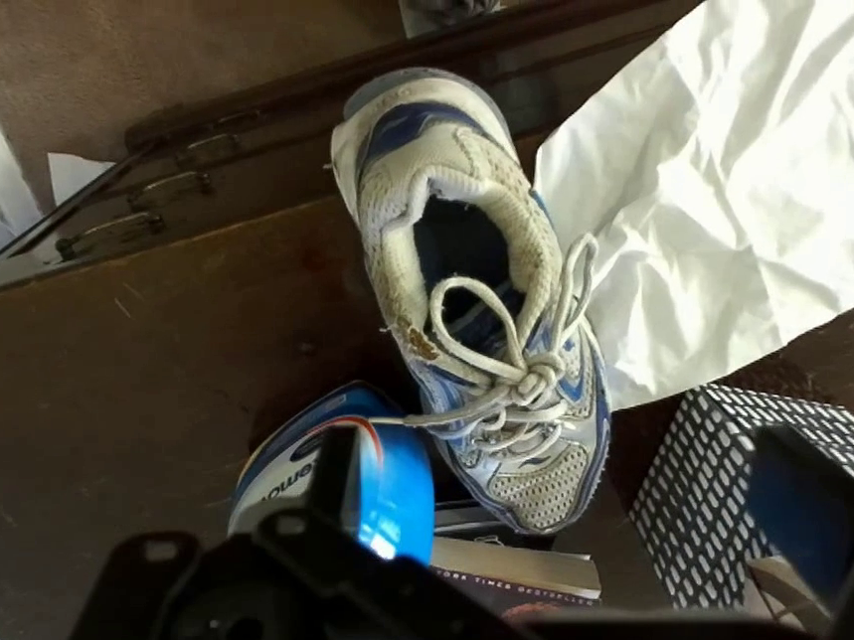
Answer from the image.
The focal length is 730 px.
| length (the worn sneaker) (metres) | 0.254 |
